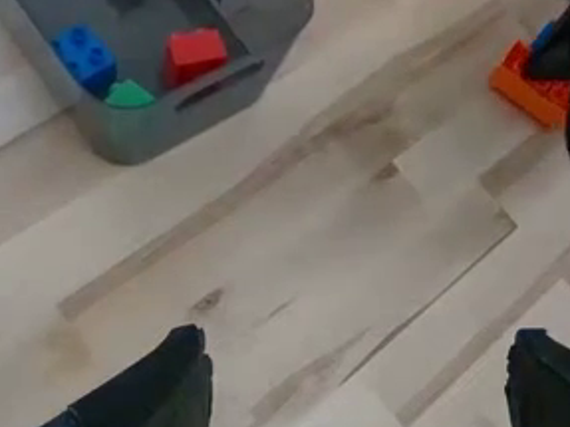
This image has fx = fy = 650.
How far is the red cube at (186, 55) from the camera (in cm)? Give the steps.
Real size ≈ 3.7 cm
Opposite edges: (165, 63), (223, 44)
Size in the image = √((223 − 165)² + (63 − 44)²) = 61 px
Depth = focal length × real size / size in the image = 650 × 3.7 / 61 = 39.4 cm
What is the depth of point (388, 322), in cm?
39.0
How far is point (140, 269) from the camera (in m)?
0.362
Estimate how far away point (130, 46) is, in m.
0.405
